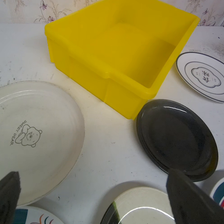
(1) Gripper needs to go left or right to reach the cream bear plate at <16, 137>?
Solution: left
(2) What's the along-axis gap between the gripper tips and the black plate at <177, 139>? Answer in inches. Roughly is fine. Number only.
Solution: 6
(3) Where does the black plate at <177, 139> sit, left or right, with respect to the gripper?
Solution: right
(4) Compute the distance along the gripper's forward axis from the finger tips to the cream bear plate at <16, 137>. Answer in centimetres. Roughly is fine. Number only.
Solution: 14
